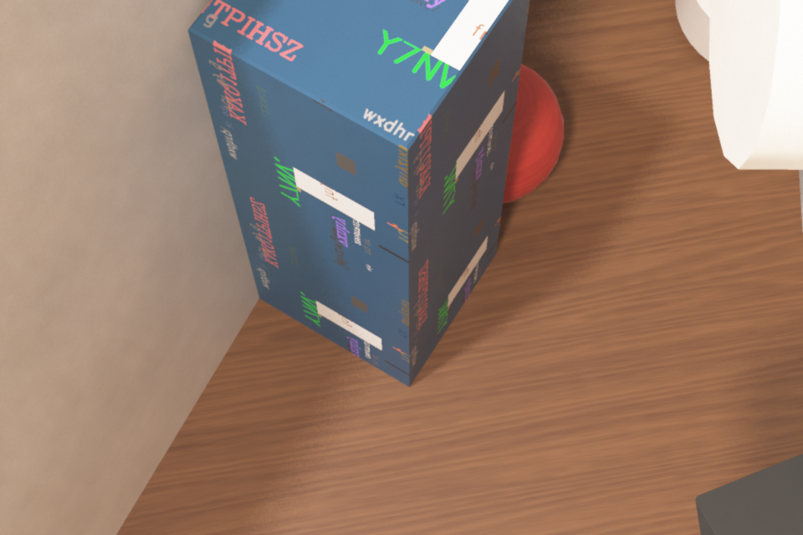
Q: In terms of depth, which comes first from the camera: the box near (365, 157) or the point at (31, 84)? Tell me briefly.
A: I'd say the point at (31, 84).
Q: whether the point at (539, 170) is farther from the viewer than the point at (138, 260)
A: yes
Q: Which lies at the greater depth: the point at (3, 82) or the point at (537, 7)? Tell me briefly.
A: The point at (537, 7), it's more distant.
